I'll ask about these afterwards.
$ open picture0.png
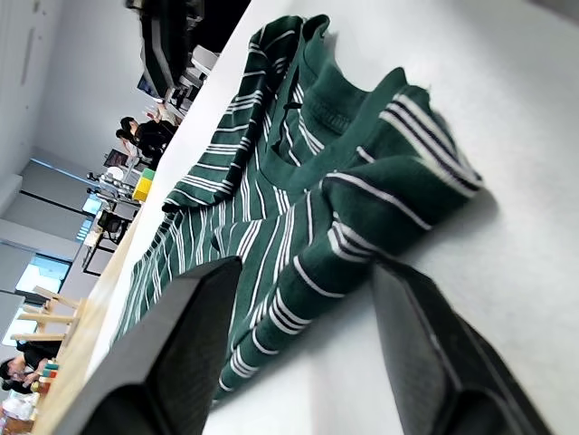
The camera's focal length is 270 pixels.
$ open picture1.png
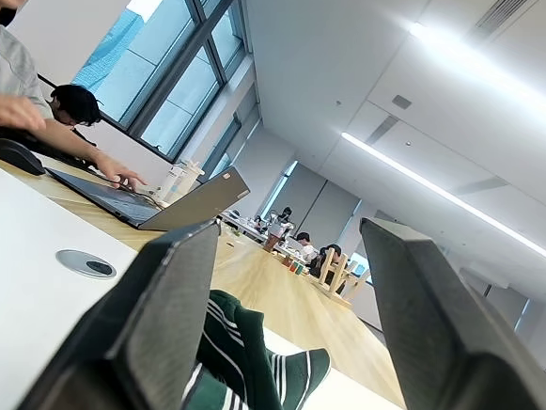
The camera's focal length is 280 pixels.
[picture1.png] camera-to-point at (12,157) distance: 23.2 inches
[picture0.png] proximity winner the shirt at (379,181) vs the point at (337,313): the shirt at (379,181)
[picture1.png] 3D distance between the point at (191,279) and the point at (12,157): 28.3 inches
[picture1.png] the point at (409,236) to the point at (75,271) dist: 12.3 inches
